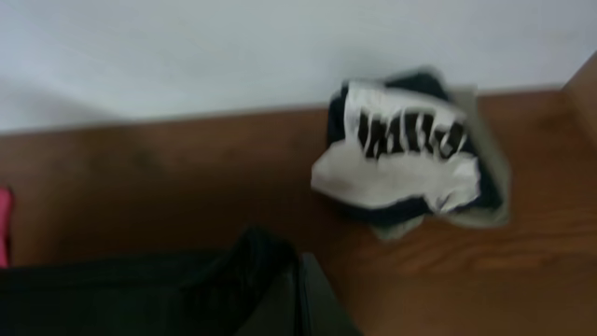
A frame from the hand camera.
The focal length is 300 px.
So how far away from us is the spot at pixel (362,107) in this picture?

0.520m

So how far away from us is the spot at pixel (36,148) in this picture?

0.699m

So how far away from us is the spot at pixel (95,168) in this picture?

0.651m

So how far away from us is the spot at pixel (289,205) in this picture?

0.554m

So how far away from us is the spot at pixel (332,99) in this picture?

0.552m

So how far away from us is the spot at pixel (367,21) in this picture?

0.486m

